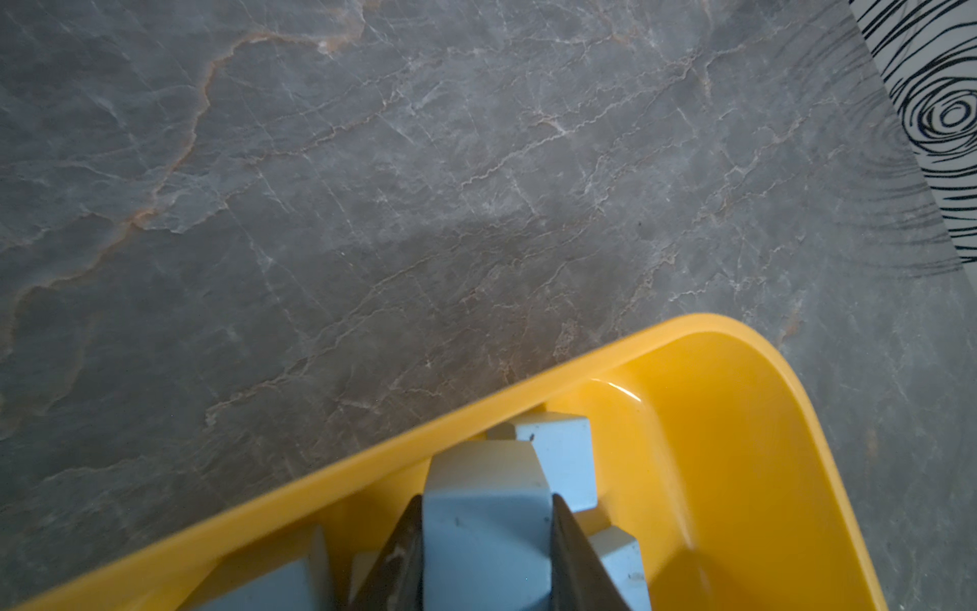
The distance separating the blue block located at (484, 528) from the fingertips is 1.7 centimetres.
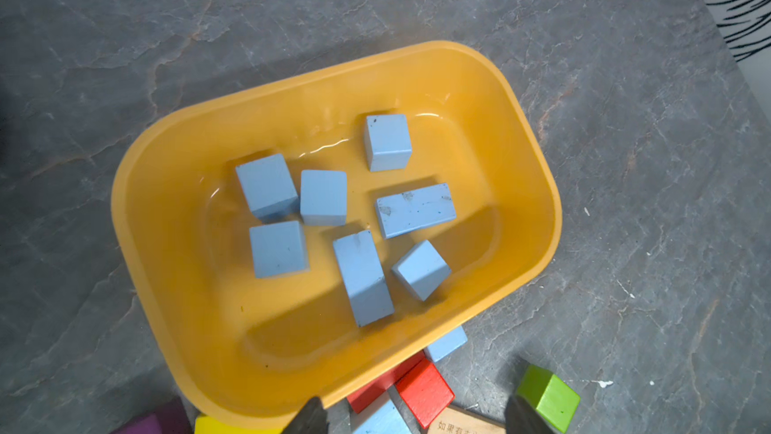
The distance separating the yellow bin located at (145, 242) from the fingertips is 15.4 centimetres.
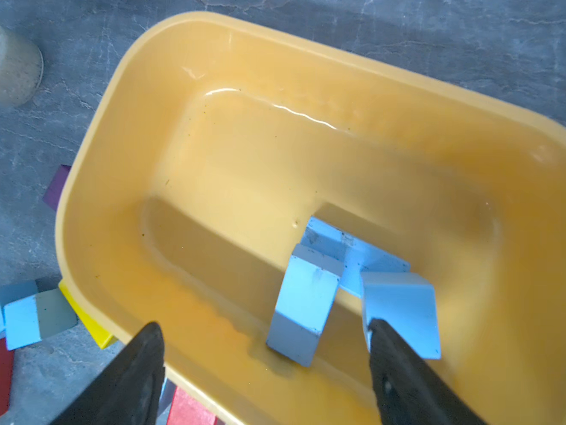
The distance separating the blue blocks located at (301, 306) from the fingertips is 7.0 centimetres.
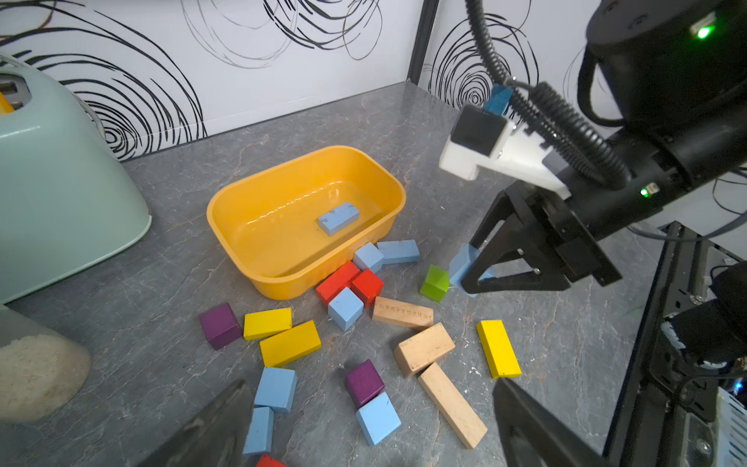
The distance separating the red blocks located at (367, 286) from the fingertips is 22.7 centimetres.
